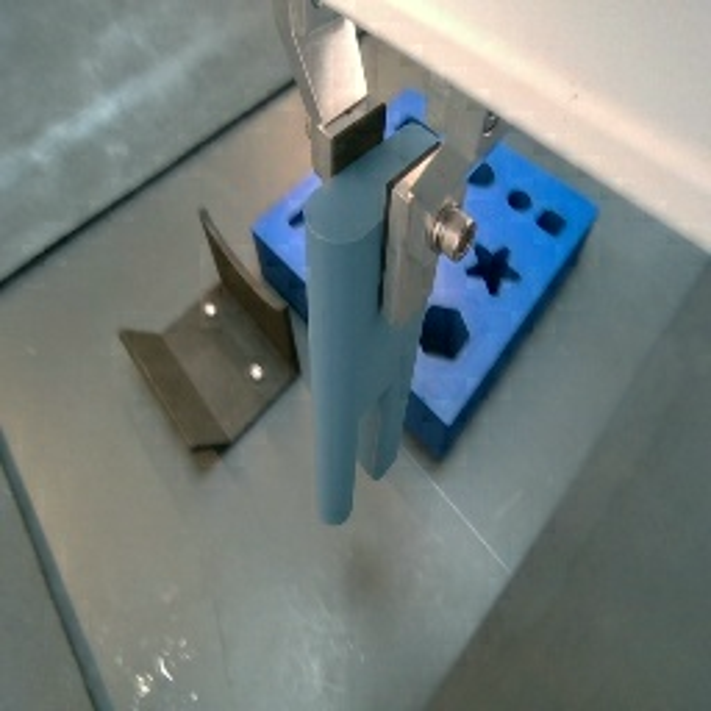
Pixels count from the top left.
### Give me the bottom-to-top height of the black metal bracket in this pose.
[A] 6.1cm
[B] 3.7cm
A

